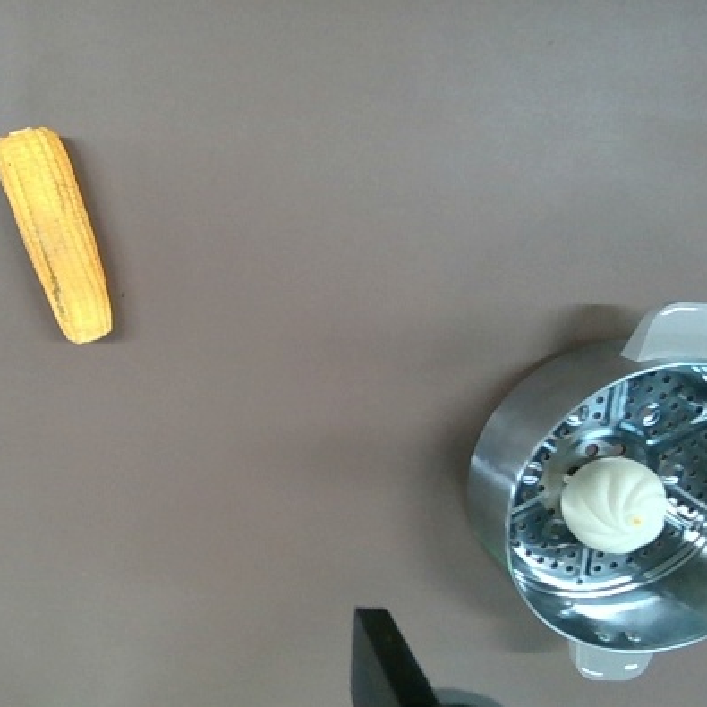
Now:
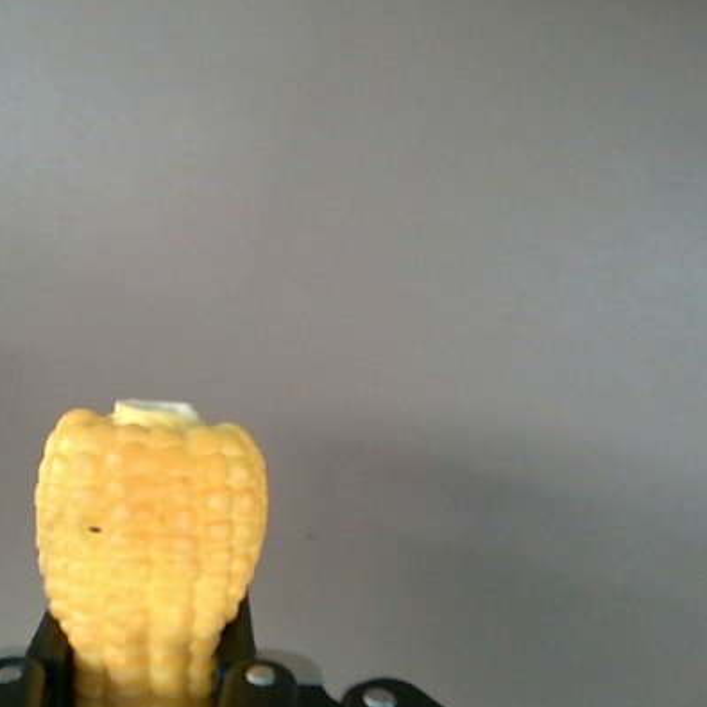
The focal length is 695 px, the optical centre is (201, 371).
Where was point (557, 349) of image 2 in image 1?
[245, 124]
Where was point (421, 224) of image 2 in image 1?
[131, 59]
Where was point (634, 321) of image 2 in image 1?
[289, 91]
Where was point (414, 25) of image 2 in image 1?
out of view
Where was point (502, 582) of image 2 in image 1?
[256, 294]
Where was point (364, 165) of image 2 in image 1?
[81, 27]
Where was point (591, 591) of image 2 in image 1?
[315, 284]
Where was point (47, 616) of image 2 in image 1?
on the gripper
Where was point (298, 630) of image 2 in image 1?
[133, 365]
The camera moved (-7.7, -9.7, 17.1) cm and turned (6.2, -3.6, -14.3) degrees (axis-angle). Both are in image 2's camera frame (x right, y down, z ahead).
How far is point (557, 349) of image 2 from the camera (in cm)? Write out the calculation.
Same point in image 1: (245, 124)
Lens distortion: small
With the camera's turn undone = (245, 124) rotated by (-6.2, 3.6, 14.3) degrees = (336, 227)
Parallax in x = 336 - 557 = -221 px
Pixels from centre = 336 - 201 = 135 px
Depth = (focal length * move right - pixels from centre * move ahead) / parallax = (695 * (-7.7) - 135 * 17.1) / (-221) = (-5351.5 - 2308.5) / (-221) = -7660 / (-221) = 34.7 cm
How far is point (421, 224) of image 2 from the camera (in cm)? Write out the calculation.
Same point in image 1: (131, 59)
Lens distortion: small
With the camera's turn undone = (131, 59) rotated by (-6.2, 3.6, 14.3) degrees = (243, 143)
Parallax in x = 243 - 421 = -178 px
Pixels from centre = 243 - 201 = 42 px
Depth = (focal length * move right - pixels from centre * move ahead) / parallax = (695 * (-7.7) - 42 * 17.1) / (-178) = (-5351.5 - 718.2) / (-178) = -6069.7 / (-178) = 34.1 cm
